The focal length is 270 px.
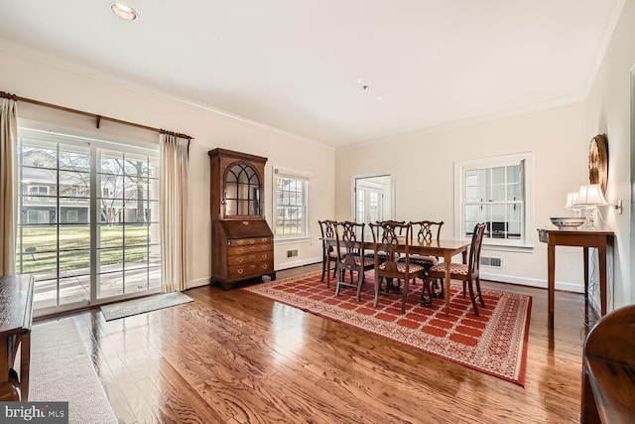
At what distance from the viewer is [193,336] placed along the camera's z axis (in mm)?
2451

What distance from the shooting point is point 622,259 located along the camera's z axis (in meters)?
2.27

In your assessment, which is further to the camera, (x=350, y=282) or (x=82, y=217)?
(x=350, y=282)

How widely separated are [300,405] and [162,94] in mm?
4030

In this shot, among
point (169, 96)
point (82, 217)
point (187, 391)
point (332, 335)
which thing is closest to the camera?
point (187, 391)

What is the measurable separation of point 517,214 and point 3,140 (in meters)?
6.51

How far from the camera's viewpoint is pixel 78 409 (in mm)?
1531

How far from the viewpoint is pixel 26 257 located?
286cm

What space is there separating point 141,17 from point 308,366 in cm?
316

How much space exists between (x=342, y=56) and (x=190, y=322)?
125 inches

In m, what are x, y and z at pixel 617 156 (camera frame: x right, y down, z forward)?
(2.71, -0.50, 2.45)

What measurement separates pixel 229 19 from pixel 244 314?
113 inches

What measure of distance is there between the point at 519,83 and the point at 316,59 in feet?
8.66

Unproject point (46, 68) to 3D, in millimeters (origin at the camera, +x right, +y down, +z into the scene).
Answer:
(-2903, -1539, 2902)

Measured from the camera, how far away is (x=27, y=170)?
2881mm

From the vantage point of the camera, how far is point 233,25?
2424 millimetres

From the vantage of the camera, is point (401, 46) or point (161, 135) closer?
point (401, 46)

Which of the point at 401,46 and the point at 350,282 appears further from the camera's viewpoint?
the point at 350,282

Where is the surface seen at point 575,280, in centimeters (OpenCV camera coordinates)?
(361, 96, 379)

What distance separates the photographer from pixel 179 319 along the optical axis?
2852 mm

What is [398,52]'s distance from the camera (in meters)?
2.78

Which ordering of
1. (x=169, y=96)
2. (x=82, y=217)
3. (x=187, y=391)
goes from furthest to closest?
(x=169, y=96) > (x=82, y=217) > (x=187, y=391)

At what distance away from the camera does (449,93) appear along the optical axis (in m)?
3.73
